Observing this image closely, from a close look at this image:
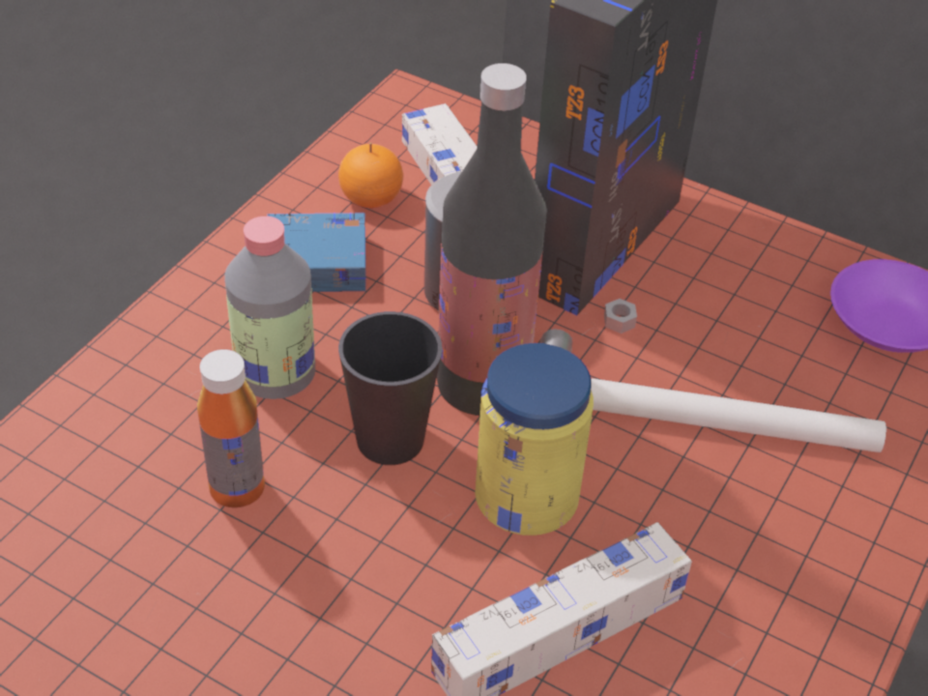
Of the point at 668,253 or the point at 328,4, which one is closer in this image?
the point at 668,253

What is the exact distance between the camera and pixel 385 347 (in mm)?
1081

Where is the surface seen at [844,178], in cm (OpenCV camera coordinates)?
(42.9, -19.1, 158.1)

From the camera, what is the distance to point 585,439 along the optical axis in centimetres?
99.6

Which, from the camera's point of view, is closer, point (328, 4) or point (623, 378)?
point (623, 378)

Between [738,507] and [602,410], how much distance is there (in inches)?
5.24

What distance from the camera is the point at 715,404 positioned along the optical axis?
1116 millimetres

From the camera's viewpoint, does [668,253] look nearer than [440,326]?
No

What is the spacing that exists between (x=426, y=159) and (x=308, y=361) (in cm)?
28.7

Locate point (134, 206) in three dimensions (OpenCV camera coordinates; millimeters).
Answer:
(-548, -236, 2333)

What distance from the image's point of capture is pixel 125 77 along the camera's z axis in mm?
2587

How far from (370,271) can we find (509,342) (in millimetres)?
217

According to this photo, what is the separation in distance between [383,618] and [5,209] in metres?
1.554

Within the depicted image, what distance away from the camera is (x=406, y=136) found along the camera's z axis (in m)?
1.364

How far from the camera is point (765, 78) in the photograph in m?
1.554

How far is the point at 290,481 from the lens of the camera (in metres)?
1.077

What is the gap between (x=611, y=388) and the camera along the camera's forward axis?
3.687 feet
